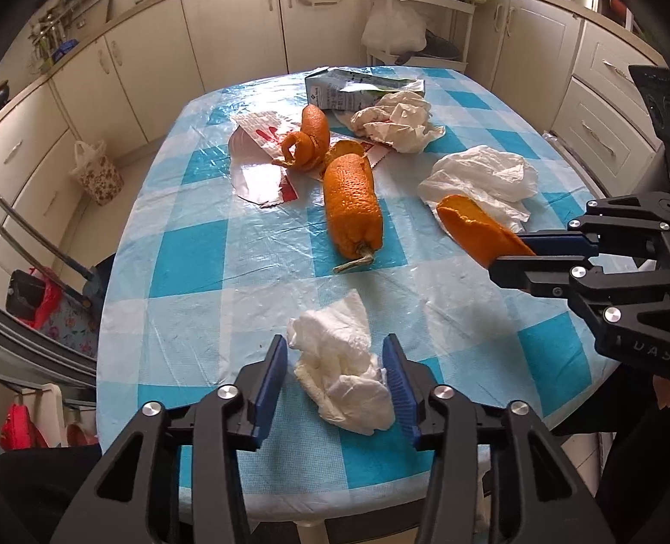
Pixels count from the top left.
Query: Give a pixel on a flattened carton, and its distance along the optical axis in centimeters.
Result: (335, 87), 22.3 cm
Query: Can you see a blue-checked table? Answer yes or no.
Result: yes
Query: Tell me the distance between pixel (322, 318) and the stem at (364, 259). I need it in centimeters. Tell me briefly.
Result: A string stretched from pixel (322, 318) to the stem at (364, 259) would measure 4.1 cm.
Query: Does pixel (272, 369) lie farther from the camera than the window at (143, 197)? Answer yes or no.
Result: This photo doesn't show any window.
